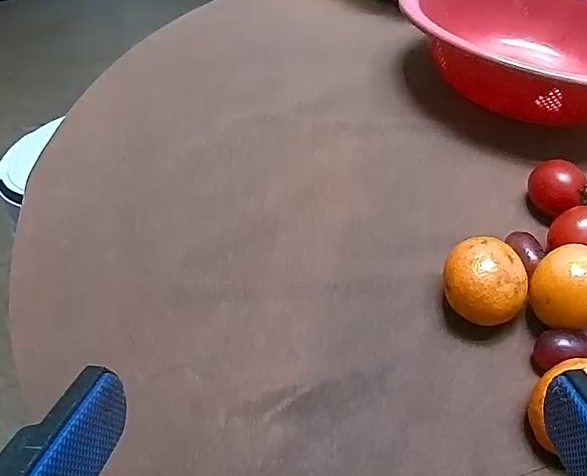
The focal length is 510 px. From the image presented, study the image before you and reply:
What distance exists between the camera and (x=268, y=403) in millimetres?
212

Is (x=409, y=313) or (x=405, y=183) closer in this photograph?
(x=409, y=313)

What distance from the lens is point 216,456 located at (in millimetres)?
196

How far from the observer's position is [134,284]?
26.3 centimetres

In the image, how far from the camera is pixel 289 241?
0.277 m

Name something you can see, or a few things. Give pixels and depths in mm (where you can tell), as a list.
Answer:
- brown tablecloth [267,278]: 261 mm
- white stool [23,161]
- empty red colander bowl [530,42]: 412 mm

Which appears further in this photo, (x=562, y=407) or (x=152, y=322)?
(x=152, y=322)

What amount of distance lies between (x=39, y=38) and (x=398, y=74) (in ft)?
6.477

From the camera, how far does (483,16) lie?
41.5 centimetres

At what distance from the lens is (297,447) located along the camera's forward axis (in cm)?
19.7

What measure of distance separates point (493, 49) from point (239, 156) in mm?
256

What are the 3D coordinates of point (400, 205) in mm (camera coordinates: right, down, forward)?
(62, -19, 291)

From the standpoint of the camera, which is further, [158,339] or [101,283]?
[101,283]

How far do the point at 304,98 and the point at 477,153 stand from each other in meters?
0.135

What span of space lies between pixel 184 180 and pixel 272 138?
0.220ft

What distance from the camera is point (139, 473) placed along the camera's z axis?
19.1 cm

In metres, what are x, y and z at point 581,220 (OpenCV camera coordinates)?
(0.144, -0.008, 0.227)

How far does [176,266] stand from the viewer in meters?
0.270
